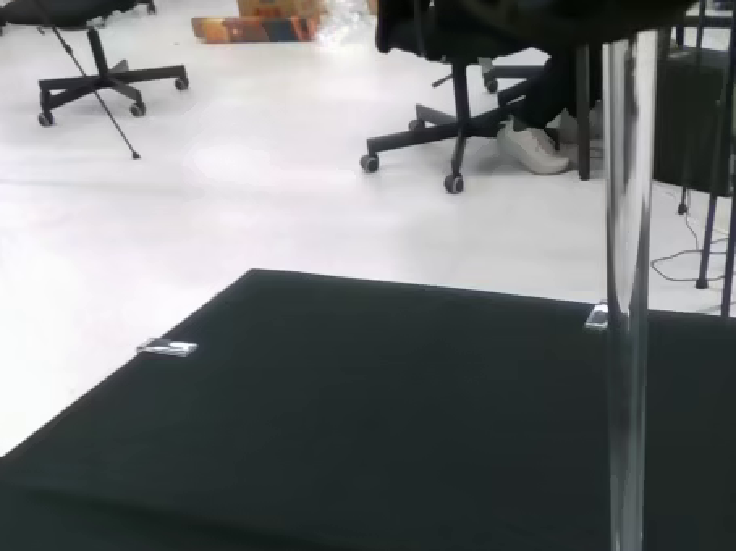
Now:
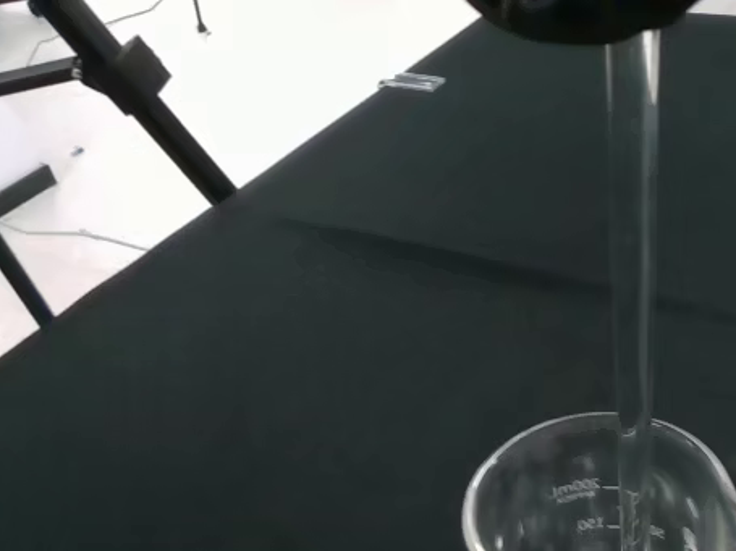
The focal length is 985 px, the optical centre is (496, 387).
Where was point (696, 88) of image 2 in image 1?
[409, 354]
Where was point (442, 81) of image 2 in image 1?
[195, 347]
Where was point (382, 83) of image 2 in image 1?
[140, 348]
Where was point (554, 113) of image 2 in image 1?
[290, 379]
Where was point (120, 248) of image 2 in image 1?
out of view
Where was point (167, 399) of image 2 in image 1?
out of view
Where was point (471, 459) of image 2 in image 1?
out of view
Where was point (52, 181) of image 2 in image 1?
out of view
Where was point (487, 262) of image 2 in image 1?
[220, 525]
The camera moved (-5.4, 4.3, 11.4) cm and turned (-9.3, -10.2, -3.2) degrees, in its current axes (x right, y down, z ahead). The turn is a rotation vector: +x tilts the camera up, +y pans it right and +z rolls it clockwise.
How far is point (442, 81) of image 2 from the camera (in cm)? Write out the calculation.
Match in image 1: (195, 347)
Lens distortion: small
With the camera's turn undone = (195, 347) rotated by (9.3, 10.2, 3.2) degrees = (382, 177)
Shift in y = 177 - 81 = 96 px
Pixels from centre = 177 - 387 = -210 px
Depth = (focal length * move down - pixels from centre * move ahead) / shift = (985 * 4.3 - (-210) * 11.4) / 96 = (4235.5 - (-2394)) / 96 = 6629.5 / 96 = 69.1 cm
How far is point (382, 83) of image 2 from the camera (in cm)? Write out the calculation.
Match in image 1: (140, 348)
Lens distortion: small
With the camera's turn undone = (140, 348) rotated by (9.3, 10.2, 3.2) degrees = (330, 176)
Shift in y = 176 - 83 = 93 px
Pixels from centre = 176 - 387 = -211 px
Depth = (focal length * move down - pixels from centre * move ahead) / shift = (985 * 4.3 - (-211) * 11.4) / 93 = (4235.5 - (-2405.4)) / 93 = 6640.9 / 93 = 71.4 cm
